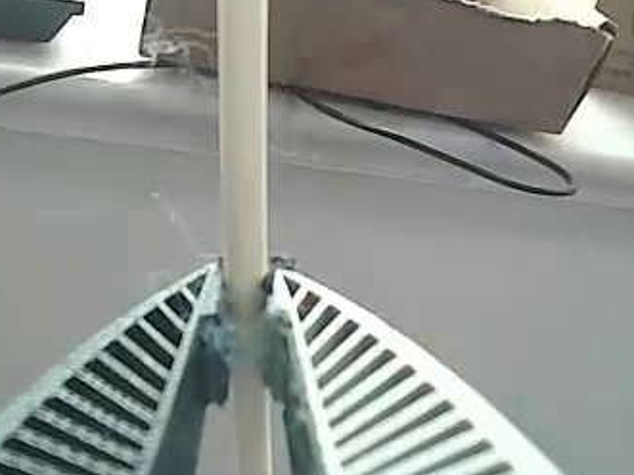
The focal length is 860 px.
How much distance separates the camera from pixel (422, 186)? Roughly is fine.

410 mm.

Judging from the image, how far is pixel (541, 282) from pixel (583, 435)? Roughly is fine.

122 mm.

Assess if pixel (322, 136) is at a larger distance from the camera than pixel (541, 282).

No.

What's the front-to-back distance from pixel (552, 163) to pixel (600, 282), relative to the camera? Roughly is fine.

105 mm.

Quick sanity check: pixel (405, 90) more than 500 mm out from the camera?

No.

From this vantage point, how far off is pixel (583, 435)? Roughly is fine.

524 mm.

